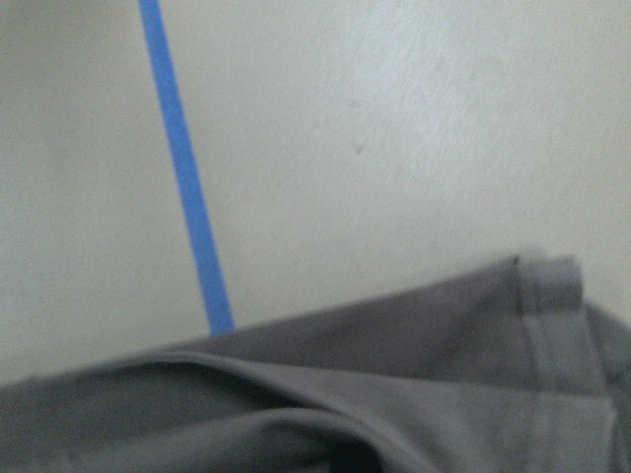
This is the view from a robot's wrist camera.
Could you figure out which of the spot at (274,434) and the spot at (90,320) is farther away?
Of the spot at (274,434) and the spot at (90,320), the one with the larger depth is the spot at (90,320).
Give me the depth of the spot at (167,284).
The distance from the camera to the spot at (167,284) comes out to 187 mm.
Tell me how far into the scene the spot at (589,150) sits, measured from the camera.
In camera coordinates, the spot at (589,150) has a depth of 179 mm.
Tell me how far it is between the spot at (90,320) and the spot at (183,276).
In the real scene, the spot at (90,320) and the spot at (183,276) are separated by 43 mm, point to point.
